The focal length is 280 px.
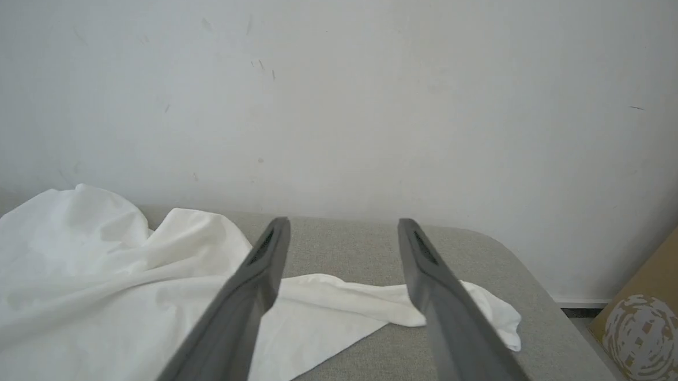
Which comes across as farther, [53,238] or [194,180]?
[194,180]

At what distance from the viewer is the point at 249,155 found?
0.513 metres

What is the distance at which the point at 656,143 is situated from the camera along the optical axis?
0.497 metres

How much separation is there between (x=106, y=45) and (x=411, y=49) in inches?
18.06

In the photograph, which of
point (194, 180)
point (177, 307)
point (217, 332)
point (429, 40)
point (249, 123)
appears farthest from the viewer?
point (194, 180)

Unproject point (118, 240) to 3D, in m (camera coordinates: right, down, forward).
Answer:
(-0.248, 0.056, 0.318)

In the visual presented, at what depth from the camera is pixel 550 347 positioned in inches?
11.58

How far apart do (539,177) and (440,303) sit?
58.6 cm

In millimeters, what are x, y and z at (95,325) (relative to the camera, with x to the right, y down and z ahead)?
(-215, 120, 246)

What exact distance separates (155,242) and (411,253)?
310mm

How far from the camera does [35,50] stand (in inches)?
16.63

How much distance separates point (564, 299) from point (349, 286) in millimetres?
715

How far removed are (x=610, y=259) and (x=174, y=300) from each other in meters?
0.892

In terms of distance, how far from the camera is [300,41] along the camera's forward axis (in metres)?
0.418

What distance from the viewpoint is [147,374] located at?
21.6cm

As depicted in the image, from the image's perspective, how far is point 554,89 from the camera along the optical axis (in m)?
0.450

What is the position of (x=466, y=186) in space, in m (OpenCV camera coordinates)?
(0.245, -0.007, 0.544)

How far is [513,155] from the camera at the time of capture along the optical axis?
510mm

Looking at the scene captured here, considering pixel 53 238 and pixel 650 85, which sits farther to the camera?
pixel 650 85

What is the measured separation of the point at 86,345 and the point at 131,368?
0.049 metres

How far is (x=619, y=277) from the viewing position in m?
0.679

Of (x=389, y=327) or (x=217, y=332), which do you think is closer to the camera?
(x=217, y=332)

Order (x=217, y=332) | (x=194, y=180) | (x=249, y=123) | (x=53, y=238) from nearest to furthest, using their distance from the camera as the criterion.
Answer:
(x=217, y=332) < (x=53, y=238) < (x=249, y=123) < (x=194, y=180)
